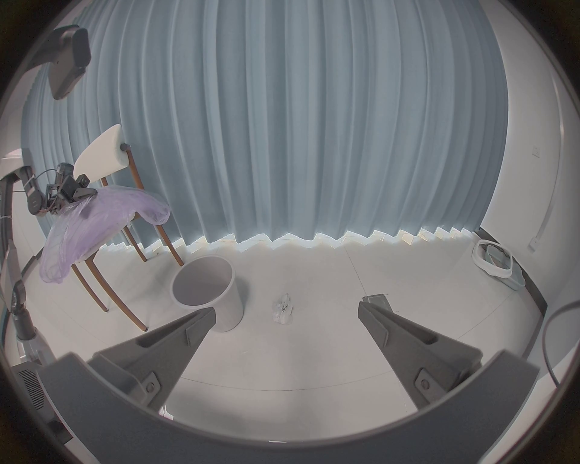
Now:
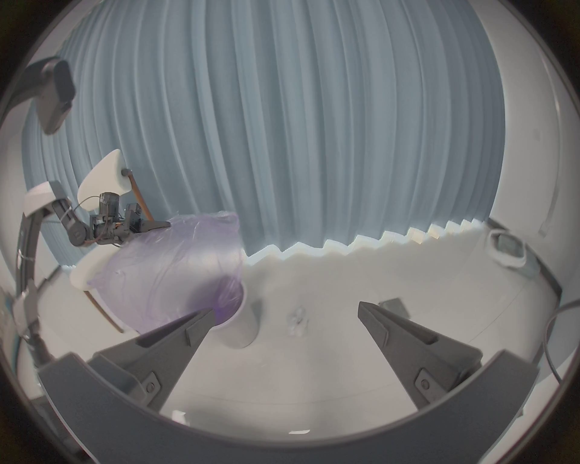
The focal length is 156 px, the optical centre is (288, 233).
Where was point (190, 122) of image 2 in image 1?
[193, 103]
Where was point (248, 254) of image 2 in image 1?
[239, 240]
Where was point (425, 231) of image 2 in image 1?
[414, 234]
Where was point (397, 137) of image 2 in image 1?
[396, 138]
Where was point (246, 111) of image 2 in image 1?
[250, 98]
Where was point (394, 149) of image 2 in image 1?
[392, 150]
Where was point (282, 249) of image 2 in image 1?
[272, 238]
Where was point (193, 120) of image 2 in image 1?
[196, 102]
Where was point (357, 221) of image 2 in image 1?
[349, 217]
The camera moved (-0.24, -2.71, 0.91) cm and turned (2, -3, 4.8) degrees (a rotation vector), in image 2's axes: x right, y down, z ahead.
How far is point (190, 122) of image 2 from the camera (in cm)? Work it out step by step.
Same point in image 1: (193, 103)
Lens distortion: too large to triangulate
Depth by eye ≈ 56.5 cm
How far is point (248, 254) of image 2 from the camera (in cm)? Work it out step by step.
Same point in image 1: (239, 240)
Lens distortion: small
Without the rotation = (239, 240) rotated by (-2, 3, -4.8) degrees = (249, 249)
Parallax in y = 249 - 254 = -5 px, too small to triangulate
Depth by eye ≈ 92.2 cm
